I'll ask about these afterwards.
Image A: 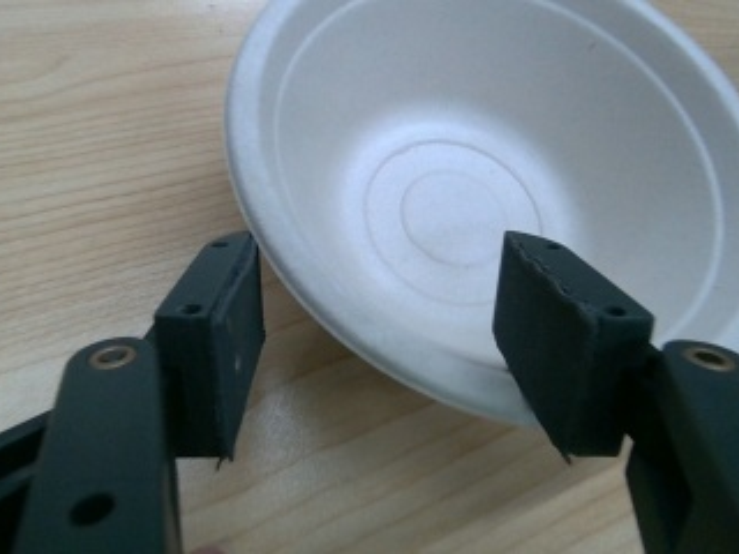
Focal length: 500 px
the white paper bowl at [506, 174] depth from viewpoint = 0.16 m
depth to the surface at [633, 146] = 0.15 m
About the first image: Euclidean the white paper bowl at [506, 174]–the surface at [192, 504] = 0.13 m
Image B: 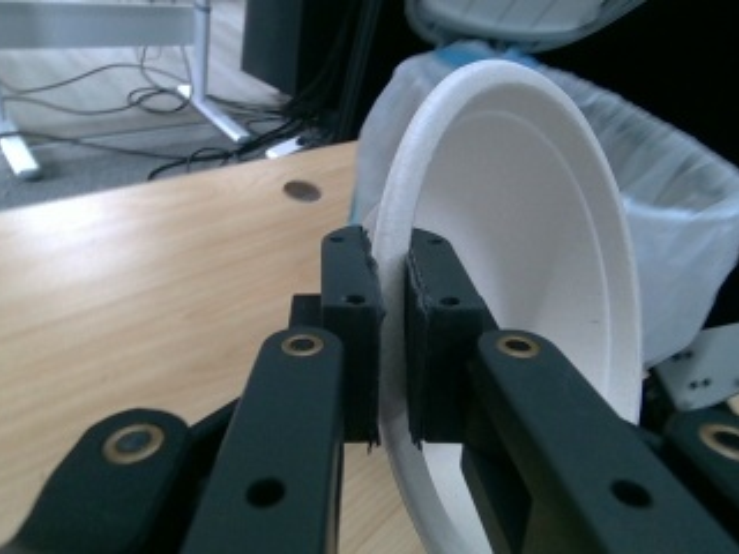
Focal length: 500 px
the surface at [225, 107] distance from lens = 2.14 m
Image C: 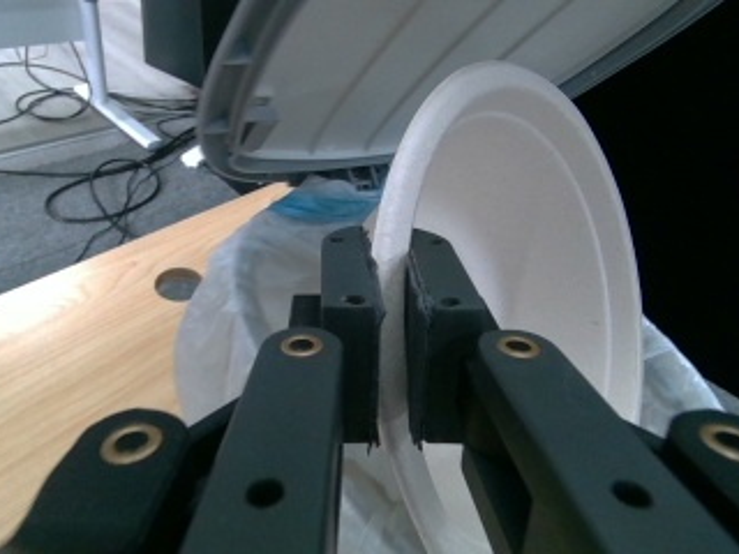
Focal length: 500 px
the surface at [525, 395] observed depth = 0.07 m
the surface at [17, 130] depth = 1.63 m
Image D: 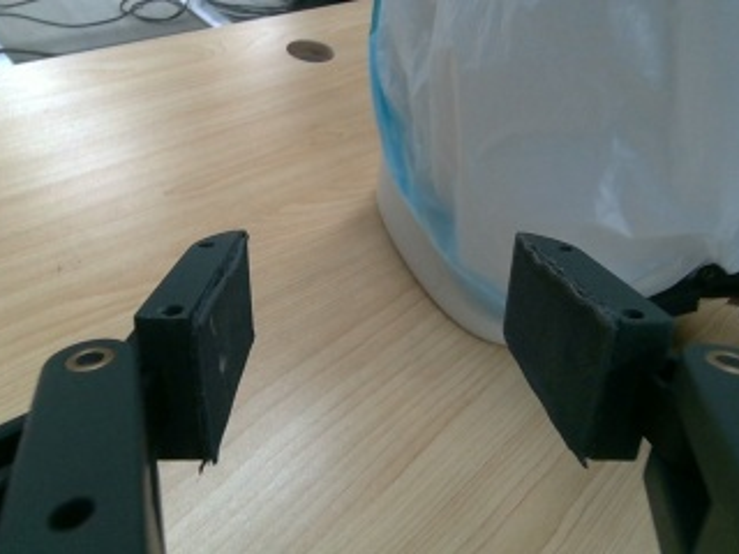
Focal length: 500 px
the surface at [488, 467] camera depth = 0.25 m
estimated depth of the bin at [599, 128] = 0.18 m
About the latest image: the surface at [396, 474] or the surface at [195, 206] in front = the surface at [396, 474]
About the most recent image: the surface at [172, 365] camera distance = 0.08 m
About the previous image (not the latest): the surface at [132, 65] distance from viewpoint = 2.14 m
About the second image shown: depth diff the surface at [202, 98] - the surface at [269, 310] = 1.59 m
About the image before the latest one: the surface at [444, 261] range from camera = 0.10 m
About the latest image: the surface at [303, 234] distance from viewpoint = 0.33 m
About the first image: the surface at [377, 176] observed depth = 0.15 m
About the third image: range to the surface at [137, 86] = 2.02 m
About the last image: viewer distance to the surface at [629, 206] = 0.18 m
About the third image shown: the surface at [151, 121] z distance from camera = 1.86 m
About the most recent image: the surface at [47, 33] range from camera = 1.60 m
